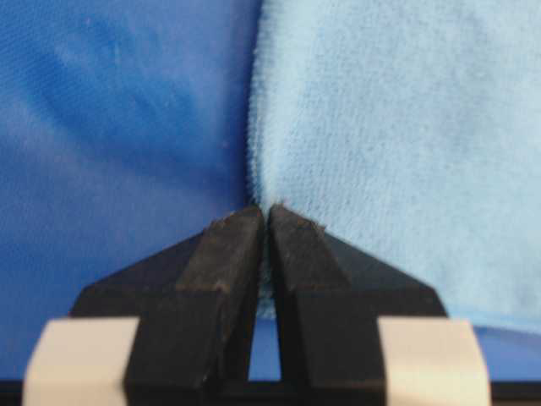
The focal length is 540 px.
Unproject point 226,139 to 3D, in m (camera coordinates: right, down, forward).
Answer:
(-0.010, -0.017, 0.153)

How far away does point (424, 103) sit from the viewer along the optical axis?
0.17m

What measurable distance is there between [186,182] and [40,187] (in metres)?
0.04

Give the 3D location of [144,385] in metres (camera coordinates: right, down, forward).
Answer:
(-0.015, 0.024, 0.069)

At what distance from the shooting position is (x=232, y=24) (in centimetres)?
15.0

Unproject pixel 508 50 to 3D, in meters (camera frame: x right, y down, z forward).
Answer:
(0.077, -0.047, 0.167)

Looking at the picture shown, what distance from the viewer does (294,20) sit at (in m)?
0.15

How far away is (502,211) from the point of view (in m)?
0.17

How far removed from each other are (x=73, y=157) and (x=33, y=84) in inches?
0.87

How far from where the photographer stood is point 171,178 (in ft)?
0.50

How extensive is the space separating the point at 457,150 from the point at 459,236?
2.7 centimetres

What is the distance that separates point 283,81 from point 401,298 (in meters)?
0.08

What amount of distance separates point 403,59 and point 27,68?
0.11m

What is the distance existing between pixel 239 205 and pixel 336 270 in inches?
2.18

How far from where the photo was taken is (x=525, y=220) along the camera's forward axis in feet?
0.57

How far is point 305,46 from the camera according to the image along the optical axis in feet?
0.51

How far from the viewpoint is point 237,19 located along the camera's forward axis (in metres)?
0.15

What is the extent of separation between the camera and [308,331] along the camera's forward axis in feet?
0.26
